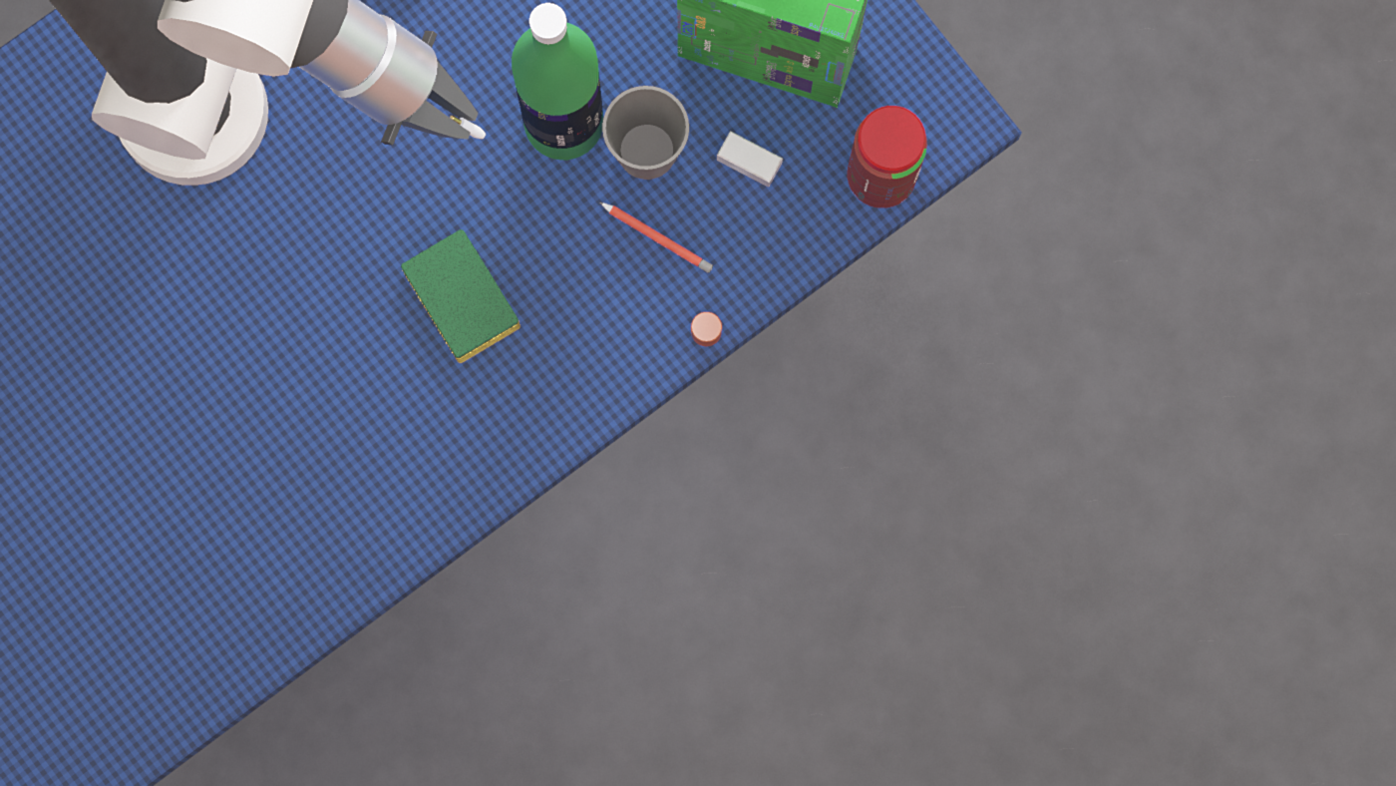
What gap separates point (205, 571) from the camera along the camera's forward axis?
2.428 meters

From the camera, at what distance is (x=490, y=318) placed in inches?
96.11

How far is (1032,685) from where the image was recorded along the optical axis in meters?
3.247

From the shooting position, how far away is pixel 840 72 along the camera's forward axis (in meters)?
2.402

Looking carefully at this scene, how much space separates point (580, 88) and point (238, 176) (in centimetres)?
38.3

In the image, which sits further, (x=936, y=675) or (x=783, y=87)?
(x=936, y=675)

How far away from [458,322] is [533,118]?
0.673 feet

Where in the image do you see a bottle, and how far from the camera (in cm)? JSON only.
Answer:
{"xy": [557, 86], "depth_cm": 229.7}

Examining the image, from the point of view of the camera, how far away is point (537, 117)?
2372 mm

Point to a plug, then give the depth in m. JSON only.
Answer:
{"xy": [470, 127], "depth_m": 2.236}

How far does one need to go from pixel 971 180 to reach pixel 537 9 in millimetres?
1248

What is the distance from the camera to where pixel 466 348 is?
243.6 cm

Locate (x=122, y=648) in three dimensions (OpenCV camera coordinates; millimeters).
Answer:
(-526, 234, 2414)

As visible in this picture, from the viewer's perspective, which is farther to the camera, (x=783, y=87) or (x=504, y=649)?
(x=504, y=649)

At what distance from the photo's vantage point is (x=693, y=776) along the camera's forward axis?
10.582 feet

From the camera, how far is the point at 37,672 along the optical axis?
241.0 centimetres

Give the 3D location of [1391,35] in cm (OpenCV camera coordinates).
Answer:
(89.2, -46.0, 339.9)

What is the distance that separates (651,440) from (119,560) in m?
0.996

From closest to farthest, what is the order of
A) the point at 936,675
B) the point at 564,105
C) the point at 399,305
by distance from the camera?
1. the point at 564,105
2. the point at 399,305
3. the point at 936,675
